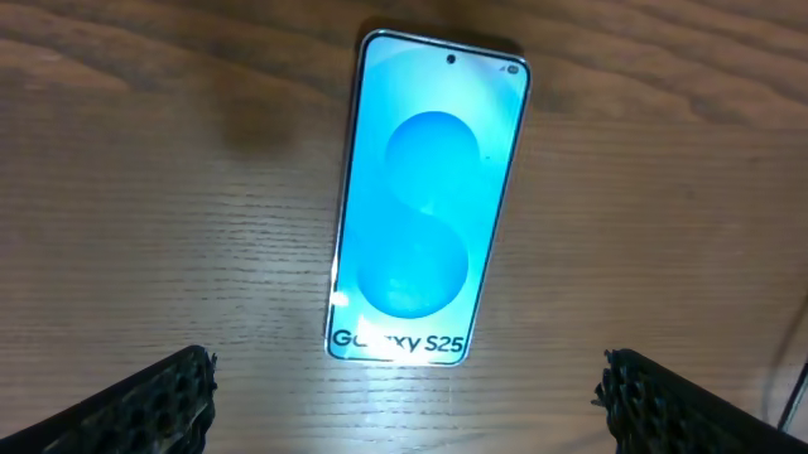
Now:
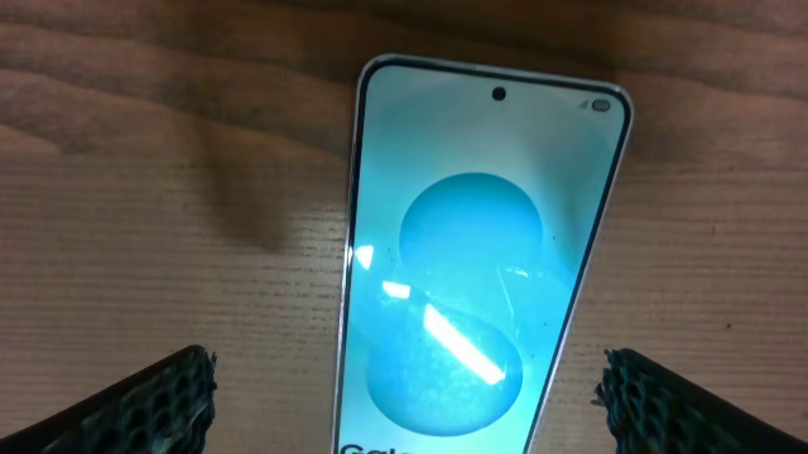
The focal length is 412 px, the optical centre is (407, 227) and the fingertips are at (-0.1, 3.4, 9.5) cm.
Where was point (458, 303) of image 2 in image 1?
[424, 208]
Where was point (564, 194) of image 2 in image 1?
[493, 128]
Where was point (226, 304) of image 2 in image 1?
[248, 215]
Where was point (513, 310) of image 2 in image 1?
[461, 213]
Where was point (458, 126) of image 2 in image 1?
[425, 79]
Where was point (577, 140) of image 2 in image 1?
[499, 92]
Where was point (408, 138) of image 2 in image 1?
[393, 85]
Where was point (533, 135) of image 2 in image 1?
[472, 87]
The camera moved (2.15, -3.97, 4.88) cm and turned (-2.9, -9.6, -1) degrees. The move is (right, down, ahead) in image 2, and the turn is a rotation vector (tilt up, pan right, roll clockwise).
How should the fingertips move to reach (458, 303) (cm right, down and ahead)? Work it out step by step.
In image 1: (424, 208)
Lens distortion: small
With the camera's turn undone = (424, 208) rotated by (2.9, 9.6, 1) degrees = (495, 187)
Parallax in y = 187 − 303 = -116 px
Pixels from centre = 187 − 227 = -40 px
Depth = (focal length × move down − pixels from centre × move ahead) ÷ parallax = (412 × (-3.97) − (-40) × 4.88) ÷ (-116) = (-1635.64 − (-195.2)) ÷ (-116) = -1440.44 ÷ (-116) = 12.4 cm
Right of the camera = (x − centre x) × depth ÷ focal length = (458 − 407) × 12.4 ÷ 412 = 1.5 cm
Down from the camera = (y − centre y) × depth ÷ focal length = (303 − 227) × 12.4 ÷ 412 = 2.3 cm
From the fingertips = (right, down, depth) − fingertips = (1.5, 2.3, 12.4) − (-0.1, 3.4, 9.5) = (1.6, -1.1, 2.9) cm
Would the fingertips close on that exact spot? no
